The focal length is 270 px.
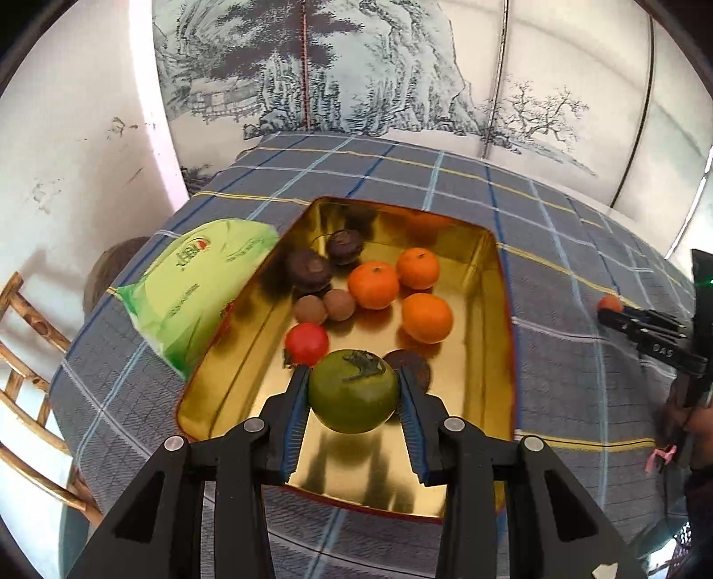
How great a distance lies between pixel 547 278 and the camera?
264 mm

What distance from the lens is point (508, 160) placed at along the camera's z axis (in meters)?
0.62

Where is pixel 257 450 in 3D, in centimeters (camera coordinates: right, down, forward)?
(-2.8, 4.3, 6.8)

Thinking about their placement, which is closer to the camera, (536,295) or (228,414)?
(228,414)

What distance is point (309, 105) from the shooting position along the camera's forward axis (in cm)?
58.9

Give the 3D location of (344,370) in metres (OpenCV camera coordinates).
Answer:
(-0.004, 0.026, 0.103)

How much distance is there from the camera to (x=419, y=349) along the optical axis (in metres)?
0.20

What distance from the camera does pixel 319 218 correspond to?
10.36 inches

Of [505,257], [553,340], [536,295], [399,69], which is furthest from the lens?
[399,69]

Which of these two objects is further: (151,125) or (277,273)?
(151,125)

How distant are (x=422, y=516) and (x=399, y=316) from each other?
0.517 feet

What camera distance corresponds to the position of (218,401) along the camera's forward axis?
0.16m

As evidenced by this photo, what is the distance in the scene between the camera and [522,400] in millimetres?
174

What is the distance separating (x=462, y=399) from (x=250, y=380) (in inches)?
6.03

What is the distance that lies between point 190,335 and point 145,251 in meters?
0.23

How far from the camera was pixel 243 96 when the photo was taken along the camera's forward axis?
56.1 centimetres

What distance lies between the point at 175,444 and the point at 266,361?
13.4 centimetres

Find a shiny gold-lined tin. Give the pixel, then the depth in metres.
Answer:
[485, 311], 0.215 metres

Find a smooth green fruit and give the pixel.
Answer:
[351, 392]
